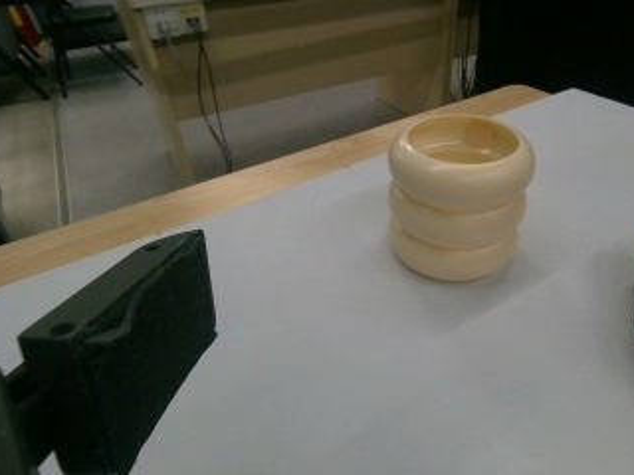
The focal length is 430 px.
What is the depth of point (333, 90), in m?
2.465
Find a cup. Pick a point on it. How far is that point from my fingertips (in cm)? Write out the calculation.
Where the fingertips would meet: at (417, 245), depth ≈ 11.2 cm
Cup: at (460, 196), depth ≈ 28.0 cm
Ahead = object depth - fingertip depth = 28.0 - 11.2 = 16.8 cm
Right of the fingertips ≈ 4.3 cm
Down from the fingertips ≈ -2.9 cm
Straight-line distance = √(ahead² + right² + down²) = √(16.8² + 4.3² + (-2.9)²) = 17.6 cm
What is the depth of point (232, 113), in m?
2.228
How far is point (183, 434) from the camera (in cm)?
24.5
